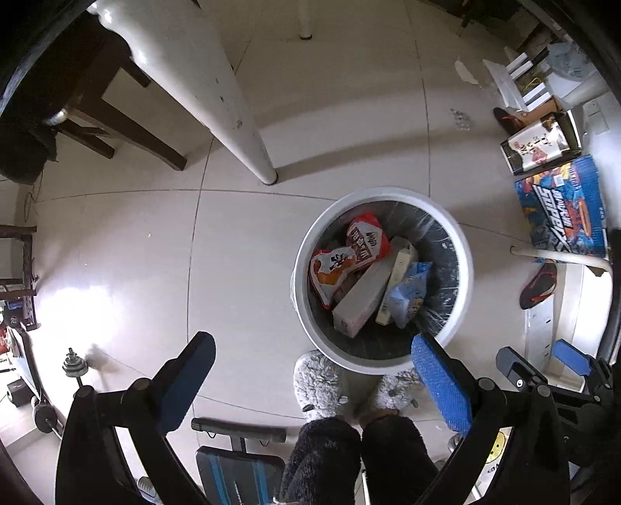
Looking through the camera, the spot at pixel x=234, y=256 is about 565mm away.
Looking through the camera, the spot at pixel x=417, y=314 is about 365mm away.
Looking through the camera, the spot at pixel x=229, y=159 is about 558mm away.
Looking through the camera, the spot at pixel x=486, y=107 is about 516mm away.
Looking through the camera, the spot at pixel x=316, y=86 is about 541mm away.
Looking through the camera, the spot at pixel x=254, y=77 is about 547mm away.
